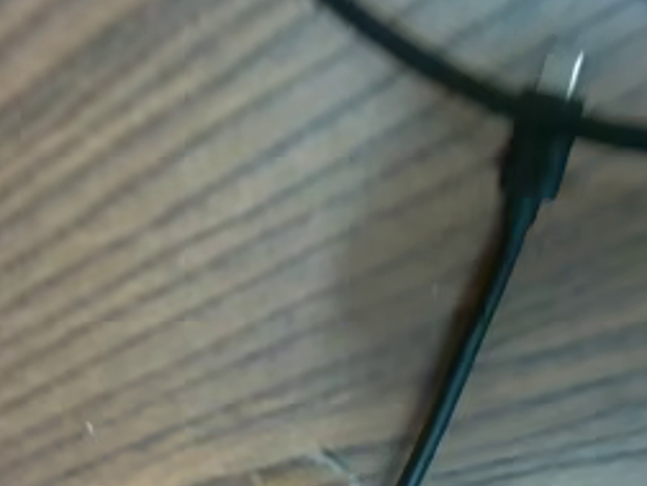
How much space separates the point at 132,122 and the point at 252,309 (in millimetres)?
50

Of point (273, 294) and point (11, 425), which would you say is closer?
point (273, 294)

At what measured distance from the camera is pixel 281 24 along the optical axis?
177 millimetres

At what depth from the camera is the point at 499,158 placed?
0.169m

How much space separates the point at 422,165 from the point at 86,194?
79mm

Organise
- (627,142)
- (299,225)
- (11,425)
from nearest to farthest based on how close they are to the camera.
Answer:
(627,142) < (299,225) < (11,425)

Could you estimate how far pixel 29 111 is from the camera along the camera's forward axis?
0.644 feet

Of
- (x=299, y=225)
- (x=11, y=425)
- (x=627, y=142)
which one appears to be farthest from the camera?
(x=11, y=425)

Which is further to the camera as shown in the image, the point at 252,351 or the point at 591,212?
the point at 252,351

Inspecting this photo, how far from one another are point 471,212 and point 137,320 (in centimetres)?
8.2

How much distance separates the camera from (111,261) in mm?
197

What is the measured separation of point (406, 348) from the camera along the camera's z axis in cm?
18.1

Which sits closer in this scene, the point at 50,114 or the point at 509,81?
the point at 509,81

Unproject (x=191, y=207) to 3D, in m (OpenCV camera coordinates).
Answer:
(-0.030, -0.008, 0.189)

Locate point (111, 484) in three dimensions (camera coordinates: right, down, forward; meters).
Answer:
(-0.053, 0.061, 0.207)

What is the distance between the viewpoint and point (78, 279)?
0.656 ft

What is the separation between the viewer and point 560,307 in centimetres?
17.0

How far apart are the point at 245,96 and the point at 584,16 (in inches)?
2.79

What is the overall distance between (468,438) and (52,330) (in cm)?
10.3

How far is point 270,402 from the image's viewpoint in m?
0.192

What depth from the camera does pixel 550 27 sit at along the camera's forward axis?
162 millimetres

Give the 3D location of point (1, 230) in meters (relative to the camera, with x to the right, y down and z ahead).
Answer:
(-0.078, -0.003, 0.203)
